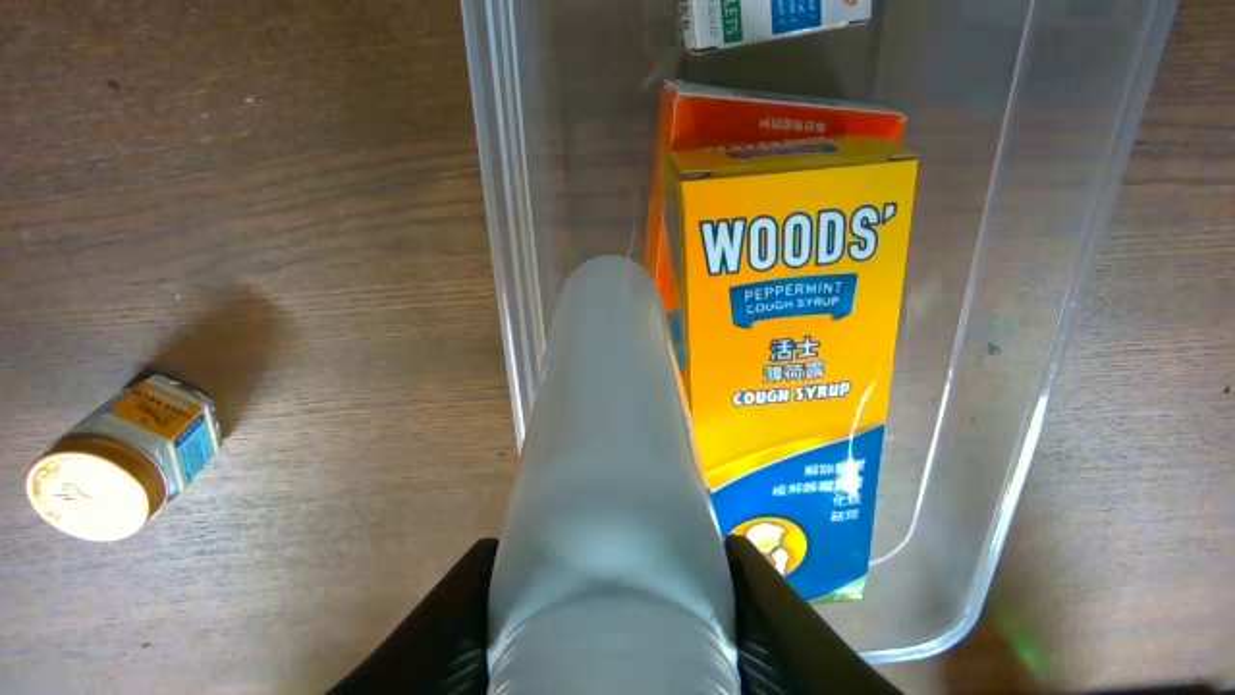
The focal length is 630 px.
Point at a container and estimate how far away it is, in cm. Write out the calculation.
Pixel: (109, 473)
Opposite edges: (89, 416), (165, 504)
Size in pixels = sqrt((165 - 89)^2 + (504 - 416)^2) = 116 px
True size ≈ 4.0 cm
Depth = focal length * true size / size in pixels = 630 * 4.0 / 116 = 21.7 cm
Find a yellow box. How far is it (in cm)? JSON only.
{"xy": [792, 211], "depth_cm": 14.7}
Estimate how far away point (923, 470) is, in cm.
28.9
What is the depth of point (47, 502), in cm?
21.3
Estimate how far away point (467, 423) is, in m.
0.268
